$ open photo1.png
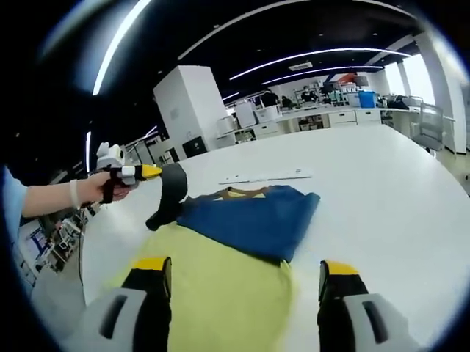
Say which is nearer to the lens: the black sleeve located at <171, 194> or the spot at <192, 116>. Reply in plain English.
That's the black sleeve located at <171, 194>.
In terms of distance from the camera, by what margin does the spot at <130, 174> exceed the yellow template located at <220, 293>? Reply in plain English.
Something like 10.7 centimeters.
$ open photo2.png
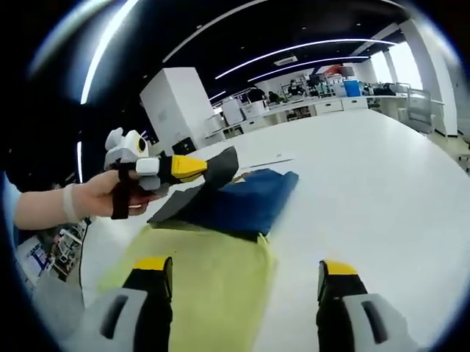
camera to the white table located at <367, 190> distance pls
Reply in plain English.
It's about 17.4 centimeters away.
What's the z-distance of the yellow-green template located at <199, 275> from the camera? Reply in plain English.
Somewhere near 16.5 centimeters.
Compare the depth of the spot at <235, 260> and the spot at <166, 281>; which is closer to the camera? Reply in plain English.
The nearer one is the spot at <166, 281>.
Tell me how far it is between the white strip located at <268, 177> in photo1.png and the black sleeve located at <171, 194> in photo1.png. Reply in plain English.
Roughly 25.4 centimeters.
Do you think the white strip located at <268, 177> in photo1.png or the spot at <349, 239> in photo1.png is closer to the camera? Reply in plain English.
The spot at <349, 239> in photo1.png, I think.
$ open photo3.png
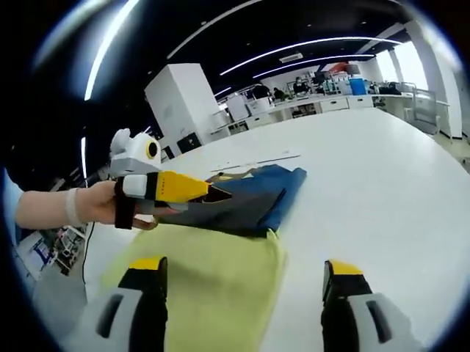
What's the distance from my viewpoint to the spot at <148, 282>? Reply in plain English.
Approximately 6.4 centimeters.
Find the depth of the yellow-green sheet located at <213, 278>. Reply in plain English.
I'd say 15.3 centimeters.
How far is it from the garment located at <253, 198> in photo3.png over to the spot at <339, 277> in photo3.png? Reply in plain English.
Somewhere around 19.7 centimeters.
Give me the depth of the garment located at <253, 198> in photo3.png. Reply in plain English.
Around 25.7 centimeters.
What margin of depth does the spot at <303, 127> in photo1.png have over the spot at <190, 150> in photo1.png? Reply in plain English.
That's about 144.2 centimeters.
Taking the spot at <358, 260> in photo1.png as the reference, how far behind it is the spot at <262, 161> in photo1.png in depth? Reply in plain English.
The spot at <262, 161> in photo1.png is 41.4 centimeters farther back.
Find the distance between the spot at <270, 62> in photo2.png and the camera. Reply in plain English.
Roughly 411.6 centimeters.
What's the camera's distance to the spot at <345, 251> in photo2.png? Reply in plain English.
That's 12.4 centimeters.
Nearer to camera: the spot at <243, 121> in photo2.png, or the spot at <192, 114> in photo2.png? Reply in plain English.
The spot at <243, 121> in photo2.png is closer to the camera.
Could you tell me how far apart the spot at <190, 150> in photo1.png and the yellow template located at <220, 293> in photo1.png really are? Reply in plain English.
approx 286.1 centimeters
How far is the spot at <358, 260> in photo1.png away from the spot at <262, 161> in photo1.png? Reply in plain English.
Just about 45.6 centimeters.
